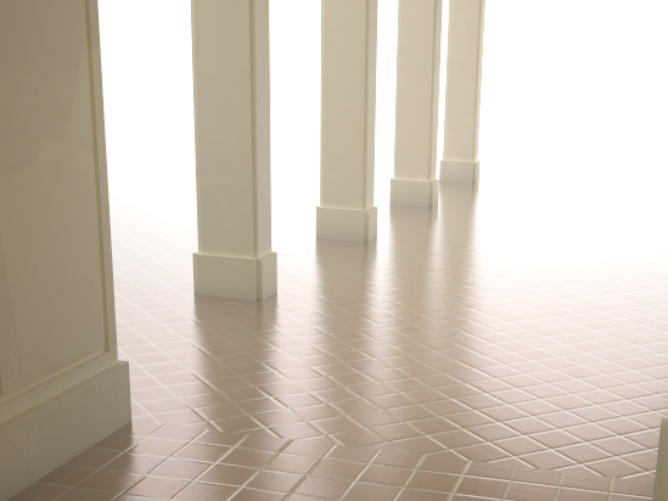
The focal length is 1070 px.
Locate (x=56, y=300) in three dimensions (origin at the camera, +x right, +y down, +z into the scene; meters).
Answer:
(-1.62, 0.31, 6.50)

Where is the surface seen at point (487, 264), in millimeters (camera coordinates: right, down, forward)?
(1897, 168, 13199)

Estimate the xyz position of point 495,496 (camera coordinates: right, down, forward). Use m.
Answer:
(0.94, 1.43, 6.04)

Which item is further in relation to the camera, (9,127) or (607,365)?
(607,365)

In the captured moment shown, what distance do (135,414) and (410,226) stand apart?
903cm

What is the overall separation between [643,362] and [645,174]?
1666cm

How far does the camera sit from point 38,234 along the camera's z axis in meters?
6.31

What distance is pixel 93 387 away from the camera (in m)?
6.83

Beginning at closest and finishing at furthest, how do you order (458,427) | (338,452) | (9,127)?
(9,127) → (338,452) → (458,427)

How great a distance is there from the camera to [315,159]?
25554 mm

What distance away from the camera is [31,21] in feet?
20.3

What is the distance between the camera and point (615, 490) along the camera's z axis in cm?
613

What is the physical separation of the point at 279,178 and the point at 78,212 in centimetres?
1504

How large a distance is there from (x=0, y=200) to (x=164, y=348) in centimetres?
338

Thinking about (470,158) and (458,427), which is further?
(470,158)

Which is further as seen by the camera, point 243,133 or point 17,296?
point 243,133

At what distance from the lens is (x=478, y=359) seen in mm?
8941

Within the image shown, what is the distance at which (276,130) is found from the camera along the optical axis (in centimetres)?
3423

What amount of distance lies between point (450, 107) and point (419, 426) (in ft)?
49.5

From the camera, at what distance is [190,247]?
45.6ft

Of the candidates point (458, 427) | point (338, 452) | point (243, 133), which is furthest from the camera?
point (243, 133)

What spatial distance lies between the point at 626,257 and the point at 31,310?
31.1 feet

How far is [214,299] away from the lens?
10993 mm
